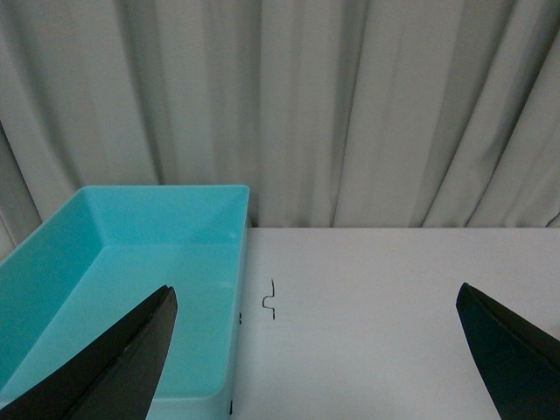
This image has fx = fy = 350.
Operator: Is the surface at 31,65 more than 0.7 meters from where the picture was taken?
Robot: No.
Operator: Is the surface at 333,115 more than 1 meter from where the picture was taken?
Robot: No.
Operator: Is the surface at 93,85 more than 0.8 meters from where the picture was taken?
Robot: No.
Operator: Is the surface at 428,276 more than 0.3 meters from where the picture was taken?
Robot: Yes.
